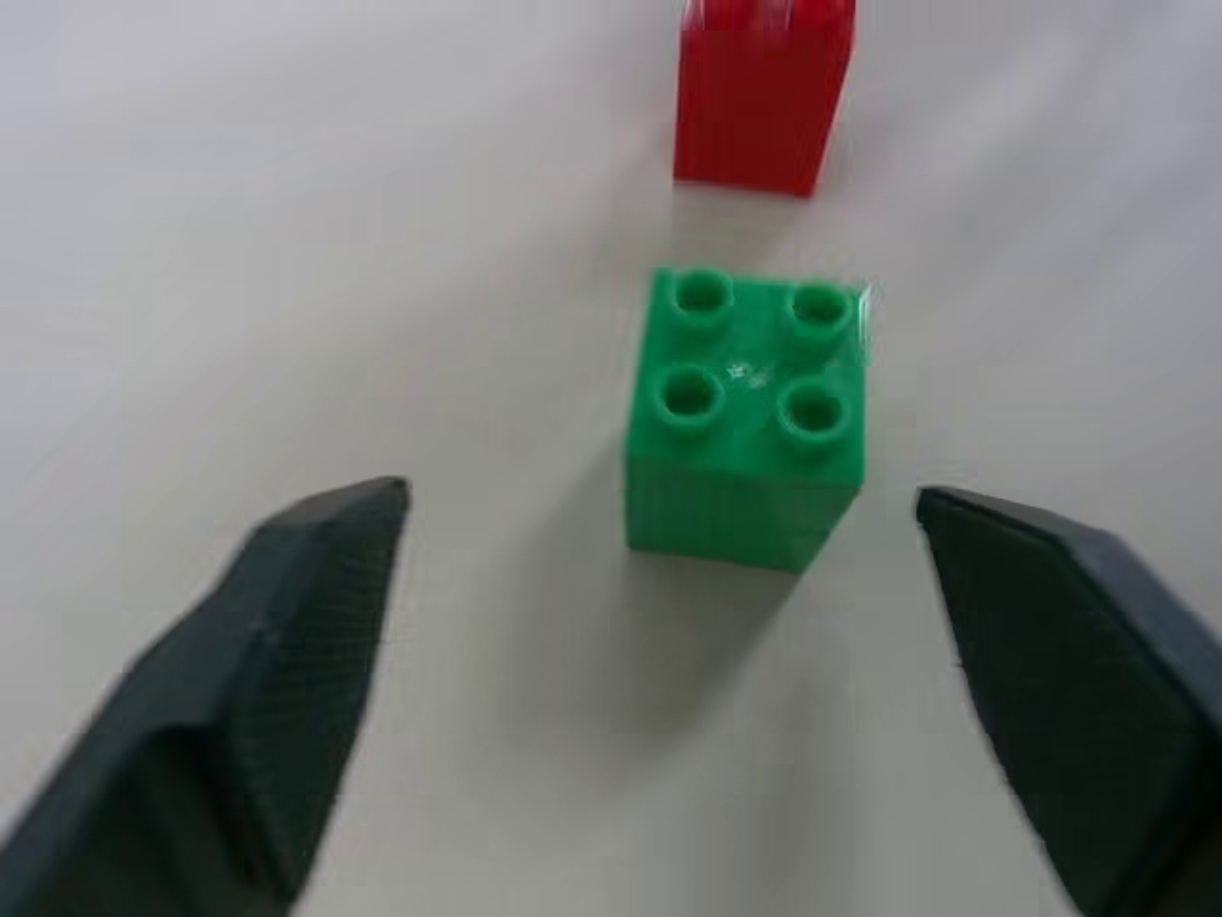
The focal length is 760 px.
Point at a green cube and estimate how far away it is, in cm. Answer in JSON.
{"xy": [749, 419], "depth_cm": 10.6}
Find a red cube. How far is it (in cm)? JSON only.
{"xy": [764, 92], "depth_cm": 15.5}
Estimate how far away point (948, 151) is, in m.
0.174
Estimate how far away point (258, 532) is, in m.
0.075
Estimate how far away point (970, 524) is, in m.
0.088
